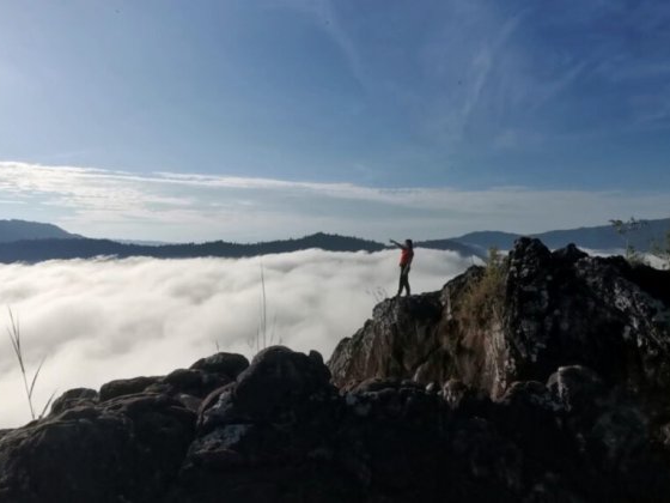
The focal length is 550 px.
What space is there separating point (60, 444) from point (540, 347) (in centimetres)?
880

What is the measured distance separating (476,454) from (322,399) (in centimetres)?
235

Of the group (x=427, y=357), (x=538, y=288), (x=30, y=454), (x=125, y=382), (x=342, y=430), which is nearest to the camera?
(x=30, y=454)

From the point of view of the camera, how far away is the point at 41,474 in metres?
6.68

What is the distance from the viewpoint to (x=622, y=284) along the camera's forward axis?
453 inches

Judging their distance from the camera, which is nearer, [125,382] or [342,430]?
[342,430]

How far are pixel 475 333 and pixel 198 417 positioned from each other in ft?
24.8

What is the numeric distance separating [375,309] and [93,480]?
1086 cm

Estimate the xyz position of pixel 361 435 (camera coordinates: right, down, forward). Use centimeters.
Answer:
(39, 266, 803)

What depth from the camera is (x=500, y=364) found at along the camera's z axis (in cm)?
1193

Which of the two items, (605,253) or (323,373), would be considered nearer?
(323,373)

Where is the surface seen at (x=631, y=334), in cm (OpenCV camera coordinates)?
(579, 163, 1096)

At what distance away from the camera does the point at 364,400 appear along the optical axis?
8456 mm

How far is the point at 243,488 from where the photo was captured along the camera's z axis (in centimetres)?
720

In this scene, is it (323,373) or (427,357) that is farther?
(427,357)

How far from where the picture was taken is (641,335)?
10.8 metres

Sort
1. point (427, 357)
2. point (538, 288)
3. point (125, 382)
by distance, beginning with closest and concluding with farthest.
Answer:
point (125, 382), point (538, 288), point (427, 357)

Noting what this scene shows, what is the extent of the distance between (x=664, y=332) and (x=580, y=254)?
2683mm

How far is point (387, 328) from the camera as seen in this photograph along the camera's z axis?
50.7 feet

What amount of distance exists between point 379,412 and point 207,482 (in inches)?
104

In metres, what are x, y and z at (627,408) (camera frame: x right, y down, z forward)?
(4.31, 2.32, 8.27)

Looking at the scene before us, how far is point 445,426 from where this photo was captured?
8271 mm

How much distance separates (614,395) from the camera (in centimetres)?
838
